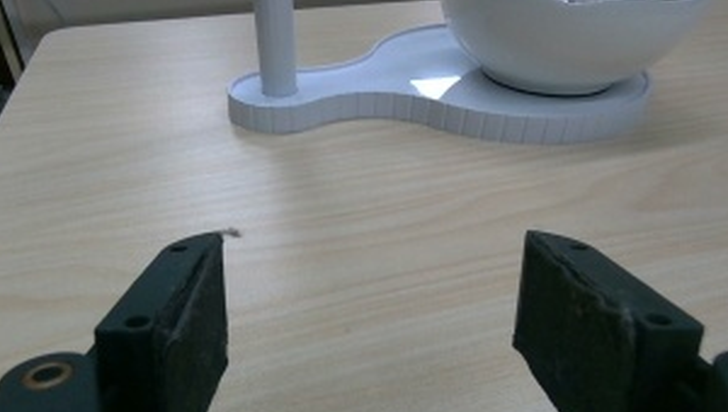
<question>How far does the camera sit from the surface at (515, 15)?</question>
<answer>about 255 millimetres</answer>
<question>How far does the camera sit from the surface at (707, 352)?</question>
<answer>about 171 millimetres</answer>
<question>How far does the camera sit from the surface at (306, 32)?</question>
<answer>about 433 millimetres</answer>
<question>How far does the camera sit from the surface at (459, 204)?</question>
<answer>about 234 millimetres</answer>
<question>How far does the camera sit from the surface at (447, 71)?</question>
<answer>about 326 millimetres</answer>
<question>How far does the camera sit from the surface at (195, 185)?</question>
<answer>about 234 millimetres</answer>
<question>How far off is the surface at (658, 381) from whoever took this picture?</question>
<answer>about 72 millimetres</answer>
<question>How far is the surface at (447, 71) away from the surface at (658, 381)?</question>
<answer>about 275 millimetres</answer>
